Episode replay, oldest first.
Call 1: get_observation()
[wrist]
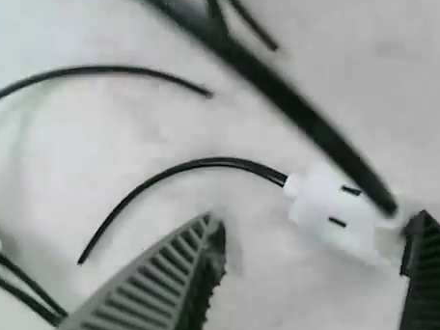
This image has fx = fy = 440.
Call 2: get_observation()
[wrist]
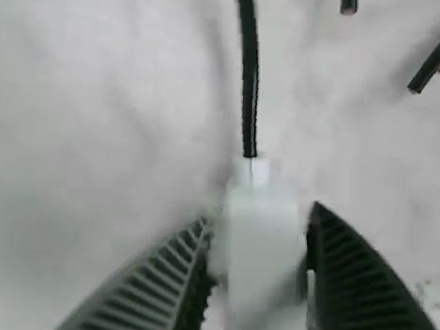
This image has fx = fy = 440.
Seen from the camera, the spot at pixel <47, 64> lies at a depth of 11.1 cm.
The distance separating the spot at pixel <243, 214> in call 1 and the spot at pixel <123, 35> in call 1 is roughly 8.5 cm.
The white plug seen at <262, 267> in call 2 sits 10.7 cm from the camera.
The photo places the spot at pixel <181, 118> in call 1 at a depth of 17.1 cm.
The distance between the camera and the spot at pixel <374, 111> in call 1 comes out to 15.4 cm.
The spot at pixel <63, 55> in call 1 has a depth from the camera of 17.2 cm.
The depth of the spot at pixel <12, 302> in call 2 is 14.2 cm.
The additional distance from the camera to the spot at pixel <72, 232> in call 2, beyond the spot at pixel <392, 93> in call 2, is 2.1 cm.
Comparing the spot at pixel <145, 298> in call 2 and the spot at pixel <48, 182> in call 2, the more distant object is the spot at pixel <48, 182> in call 2.
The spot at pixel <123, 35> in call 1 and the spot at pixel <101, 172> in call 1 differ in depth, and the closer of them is the spot at pixel <123, 35> in call 1.
